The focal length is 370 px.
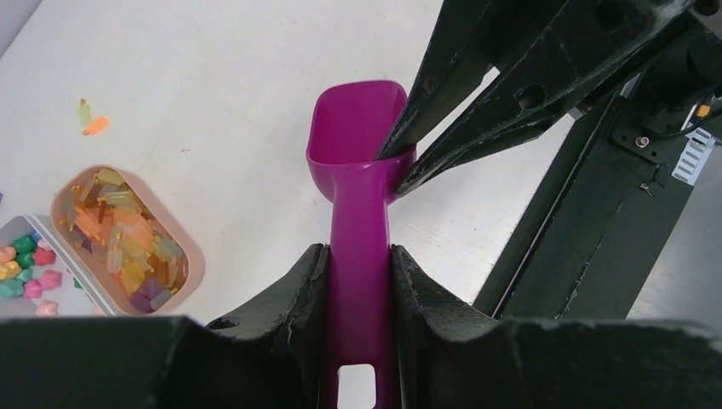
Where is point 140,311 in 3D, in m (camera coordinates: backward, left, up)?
(-0.424, 0.260, -0.118)

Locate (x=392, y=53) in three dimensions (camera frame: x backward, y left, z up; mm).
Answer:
(-484, -36, 205)

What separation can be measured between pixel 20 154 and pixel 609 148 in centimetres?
76.4

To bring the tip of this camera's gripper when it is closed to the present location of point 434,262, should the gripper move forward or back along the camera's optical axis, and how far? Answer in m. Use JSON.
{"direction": "forward", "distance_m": 0.302}

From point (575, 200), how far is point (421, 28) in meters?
0.30

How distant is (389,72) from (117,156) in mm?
372

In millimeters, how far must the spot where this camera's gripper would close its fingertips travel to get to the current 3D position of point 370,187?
30

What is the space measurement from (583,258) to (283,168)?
1.275 ft

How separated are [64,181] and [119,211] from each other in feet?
0.33

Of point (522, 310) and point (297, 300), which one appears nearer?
point (297, 300)

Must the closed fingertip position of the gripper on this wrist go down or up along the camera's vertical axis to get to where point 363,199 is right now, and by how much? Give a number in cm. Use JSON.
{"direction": "up", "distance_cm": 2.2}

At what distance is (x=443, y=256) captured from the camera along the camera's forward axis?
452mm

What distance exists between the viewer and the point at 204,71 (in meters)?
0.49

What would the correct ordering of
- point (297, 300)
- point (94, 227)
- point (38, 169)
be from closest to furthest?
point (297, 300), point (94, 227), point (38, 169)

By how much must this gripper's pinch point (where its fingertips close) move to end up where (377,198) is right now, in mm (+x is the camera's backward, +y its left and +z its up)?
(-6, -7, 23)

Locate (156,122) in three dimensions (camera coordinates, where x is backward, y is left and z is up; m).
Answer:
(-0.482, 0.275, 0.114)

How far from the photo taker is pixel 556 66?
0.12 m

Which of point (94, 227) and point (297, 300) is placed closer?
point (297, 300)

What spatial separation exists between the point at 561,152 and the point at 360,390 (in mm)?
383

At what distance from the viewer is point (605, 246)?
452 mm

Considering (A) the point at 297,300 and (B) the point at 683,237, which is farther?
(B) the point at 683,237

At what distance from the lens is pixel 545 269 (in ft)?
1.48

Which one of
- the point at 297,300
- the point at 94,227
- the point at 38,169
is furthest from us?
the point at 38,169

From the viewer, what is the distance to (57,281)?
44.8 cm

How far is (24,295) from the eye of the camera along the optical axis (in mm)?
442

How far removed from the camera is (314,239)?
1.505ft

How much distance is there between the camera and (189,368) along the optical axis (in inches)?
1.42
